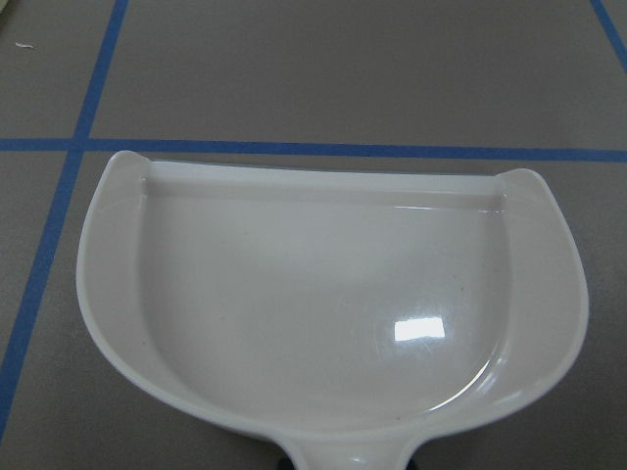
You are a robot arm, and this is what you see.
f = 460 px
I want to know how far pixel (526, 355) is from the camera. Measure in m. Around 0.216 m
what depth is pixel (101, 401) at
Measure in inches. Around 8.5 in
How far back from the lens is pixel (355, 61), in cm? Around 33.7 cm
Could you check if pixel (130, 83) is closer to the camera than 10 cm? No
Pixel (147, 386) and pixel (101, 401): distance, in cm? Around 6.1 cm
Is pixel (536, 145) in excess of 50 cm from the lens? No
